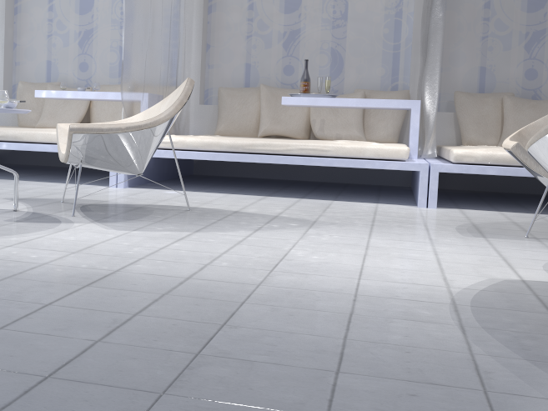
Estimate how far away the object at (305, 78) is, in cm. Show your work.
Endpoints: (306, 59), (305, 93)
True span ~ 28.3 cm
Span in pixels = sqrt((306 - 305)**2 + (93 - 59)**2) = 34 px
Focal length ~ 740 px
Distance = focal length * true span / span in pixels = 740 * 28.3 / 34 = 615.9 cm
